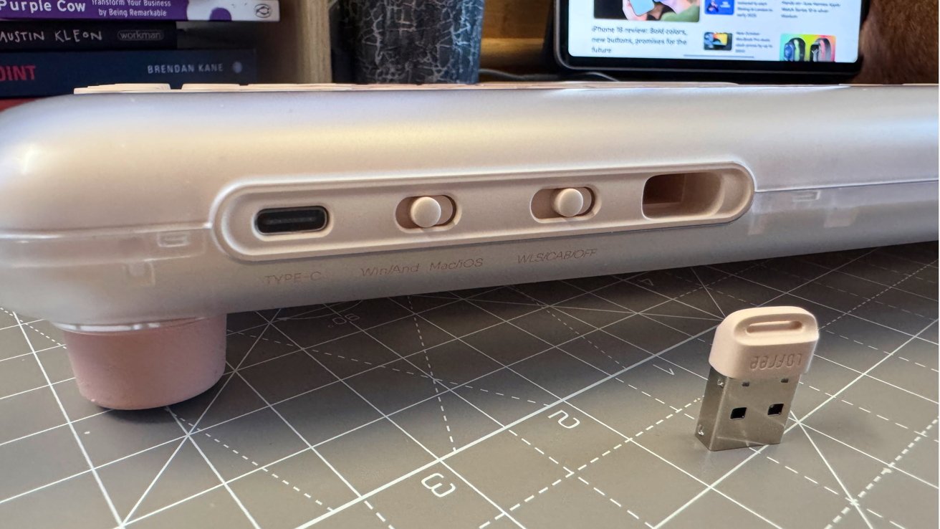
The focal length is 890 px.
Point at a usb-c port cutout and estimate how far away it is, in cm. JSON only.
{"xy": [291, 220], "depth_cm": 11.2}
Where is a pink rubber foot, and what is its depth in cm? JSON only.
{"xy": [148, 363], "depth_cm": 11.8}
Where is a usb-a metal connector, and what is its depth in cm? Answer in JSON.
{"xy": [754, 375], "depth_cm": 11.5}
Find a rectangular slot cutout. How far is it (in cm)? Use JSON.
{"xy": [683, 195], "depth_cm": 13.4}
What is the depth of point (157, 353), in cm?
11.8
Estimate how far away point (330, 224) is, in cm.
11.2
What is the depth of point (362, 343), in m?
0.144
